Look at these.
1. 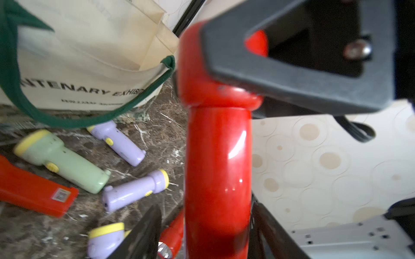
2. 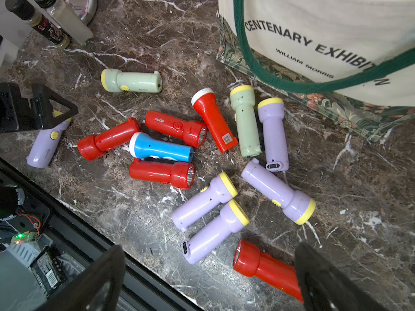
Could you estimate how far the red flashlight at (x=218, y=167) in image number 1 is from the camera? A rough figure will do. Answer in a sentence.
The camera's distance to the red flashlight at (x=218, y=167) in image number 1 comes out to 0.06 m.
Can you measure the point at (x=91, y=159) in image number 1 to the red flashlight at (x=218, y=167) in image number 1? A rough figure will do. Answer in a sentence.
The direct distance between the point at (x=91, y=159) in image number 1 and the red flashlight at (x=218, y=167) in image number 1 works out to 0.32 m.
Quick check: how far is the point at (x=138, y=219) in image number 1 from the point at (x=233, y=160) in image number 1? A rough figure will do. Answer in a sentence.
The direct distance between the point at (x=138, y=219) in image number 1 and the point at (x=233, y=160) in image number 1 works out to 0.31 m.
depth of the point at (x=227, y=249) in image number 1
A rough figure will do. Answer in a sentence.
The depth at the point at (x=227, y=249) in image number 1 is 0.07 m.
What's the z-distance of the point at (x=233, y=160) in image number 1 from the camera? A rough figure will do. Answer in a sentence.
The camera is separated from the point at (x=233, y=160) in image number 1 by 0.07 m.
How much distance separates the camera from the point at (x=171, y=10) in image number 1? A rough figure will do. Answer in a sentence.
From the lens, the point at (x=171, y=10) in image number 1 is about 0.59 m away.
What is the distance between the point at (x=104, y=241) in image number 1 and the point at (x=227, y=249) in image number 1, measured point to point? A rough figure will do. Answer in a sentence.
Between the point at (x=104, y=241) in image number 1 and the point at (x=227, y=249) in image number 1, the distance is 0.23 m.
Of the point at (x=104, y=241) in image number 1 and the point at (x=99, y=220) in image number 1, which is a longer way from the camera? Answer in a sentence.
Between the point at (x=104, y=241) in image number 1 and the point at (x=99, y=220) in image number 1, the greater distance from the camera belongs to the point at (x=99, y=220) in image number 1.
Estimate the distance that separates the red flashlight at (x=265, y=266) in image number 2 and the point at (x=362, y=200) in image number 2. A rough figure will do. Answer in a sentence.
A straight line from the red flashlight at (x=265, y=266) in image number 2 to the point at (x=362, y=200) in image number 2 would be 0.20 m long.
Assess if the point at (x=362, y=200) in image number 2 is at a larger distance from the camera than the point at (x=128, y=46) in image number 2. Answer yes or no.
No.
